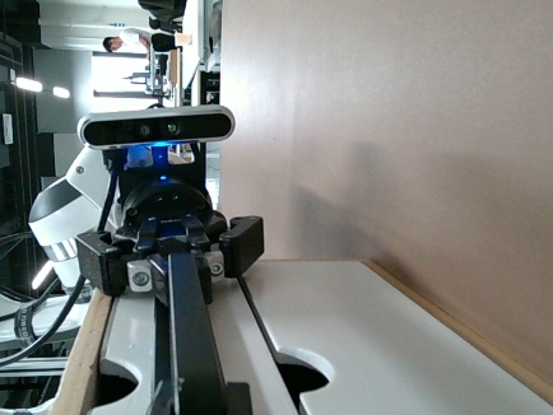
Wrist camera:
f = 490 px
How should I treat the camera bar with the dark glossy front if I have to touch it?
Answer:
Hold it gently by its silver casing and keep your fingers off the dark front.
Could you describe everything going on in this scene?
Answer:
A robot arm with a black gripper and a silver-rimmed camera bar is in front of white panels with rounded cutouts and wooden edges. A plain beige surface fills much of the right side. The view appears turned on its side, with a person and bright lights in the room behind.
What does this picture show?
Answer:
It shows a robot arm with a black gripper and a mounted camera beside white panels in an indoor workspace.
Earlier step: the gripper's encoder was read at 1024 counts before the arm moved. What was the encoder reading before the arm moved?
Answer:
It was 1024 counts.
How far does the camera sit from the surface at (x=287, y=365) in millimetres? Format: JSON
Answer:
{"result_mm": 226}
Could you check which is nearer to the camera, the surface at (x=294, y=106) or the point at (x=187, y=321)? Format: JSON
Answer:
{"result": "point at (x=187, y=321)"}
